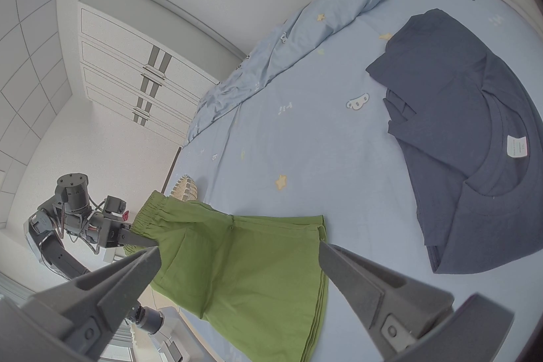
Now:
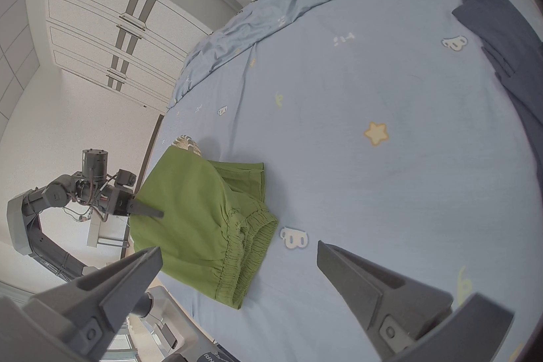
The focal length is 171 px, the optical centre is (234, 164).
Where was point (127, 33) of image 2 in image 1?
[149, 81]
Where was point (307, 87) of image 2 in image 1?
[256, 147]
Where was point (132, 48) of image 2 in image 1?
[154, 92]
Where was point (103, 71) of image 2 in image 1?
[130, 108]
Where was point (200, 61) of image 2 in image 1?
[205, 112]
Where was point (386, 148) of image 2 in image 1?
[283, 192]
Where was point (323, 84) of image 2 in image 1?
[264, 146]
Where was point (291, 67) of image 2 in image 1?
[253, 130]
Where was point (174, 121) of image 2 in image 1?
[185, 159]
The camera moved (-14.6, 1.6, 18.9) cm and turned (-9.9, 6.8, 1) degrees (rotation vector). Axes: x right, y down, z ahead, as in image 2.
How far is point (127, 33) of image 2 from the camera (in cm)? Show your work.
In image 1: (149, 81)
Lens distortion: too large to triangulate
Depth ≈ 107.0 cm
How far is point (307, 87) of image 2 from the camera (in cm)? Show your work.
In image 1: (256, 147)
Lens distortion: too large to triangulate
Depth ≈ 32.2 cm
